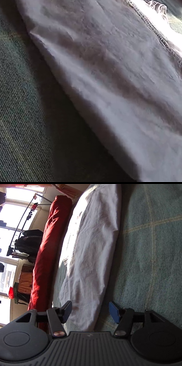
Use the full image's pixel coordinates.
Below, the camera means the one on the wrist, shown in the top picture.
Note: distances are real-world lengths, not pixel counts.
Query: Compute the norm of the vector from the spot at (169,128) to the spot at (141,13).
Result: 22.1 cm
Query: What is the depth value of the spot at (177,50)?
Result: 36.4 cm
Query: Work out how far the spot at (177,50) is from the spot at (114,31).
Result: 11.8 cm
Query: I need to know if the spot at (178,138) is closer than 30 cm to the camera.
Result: yes
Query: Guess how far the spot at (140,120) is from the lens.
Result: 21.7 cm
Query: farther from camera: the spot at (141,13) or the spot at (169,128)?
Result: the spot at (141,13)
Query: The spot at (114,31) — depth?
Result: 30.4 cm
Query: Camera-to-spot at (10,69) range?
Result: 21.4 cm
